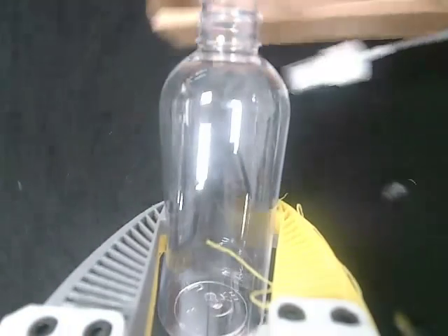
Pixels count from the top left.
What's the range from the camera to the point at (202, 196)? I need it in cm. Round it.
Around 11 centimeters.
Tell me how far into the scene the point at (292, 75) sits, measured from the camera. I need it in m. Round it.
Depth: 0.21 meters.
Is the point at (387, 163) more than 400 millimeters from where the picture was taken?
No.
